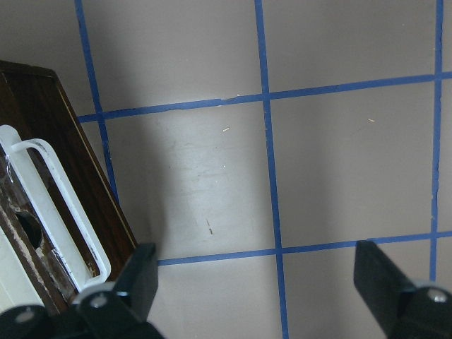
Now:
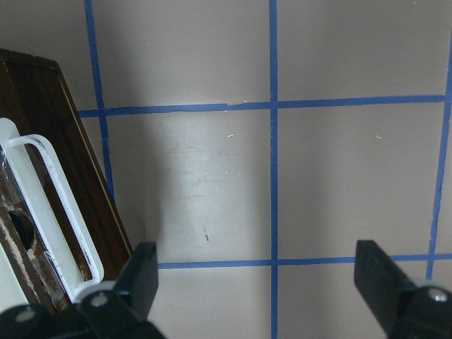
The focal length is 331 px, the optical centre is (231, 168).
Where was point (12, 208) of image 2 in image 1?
[19, 210]
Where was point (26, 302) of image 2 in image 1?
[36, 298]
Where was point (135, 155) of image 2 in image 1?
[135, 155]
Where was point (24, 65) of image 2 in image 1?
[22, 75]
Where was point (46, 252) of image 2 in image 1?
[54, 250]
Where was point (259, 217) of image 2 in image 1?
[260, 207]
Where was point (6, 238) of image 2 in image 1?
[14, 237]
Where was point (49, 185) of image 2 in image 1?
[53, 186]
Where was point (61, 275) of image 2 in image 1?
[70, 272]
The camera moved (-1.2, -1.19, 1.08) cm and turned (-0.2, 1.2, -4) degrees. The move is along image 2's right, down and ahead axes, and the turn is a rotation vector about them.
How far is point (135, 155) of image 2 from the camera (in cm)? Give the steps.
In image 1: (135, 155)
Lens distortion: small
Without the rotation = (135, 155) rotated by (0.2, -1.2, 4) degrees = (129, 147)
Parallax in y = 147 - 155 = -8 px, too small to triangulate
Estimated depth: about 46.5 cm
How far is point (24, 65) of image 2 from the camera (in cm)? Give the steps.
In image 1: (22, 75)
Lens distortion: small
Without the rotation = (22, 75) rotated by (0.2, -1.2, 4) degrees = (19, 58)
Parallax in y = 58 - 65 = -7 px, too small to triangulate
Estimated depth: about 36.4 cm
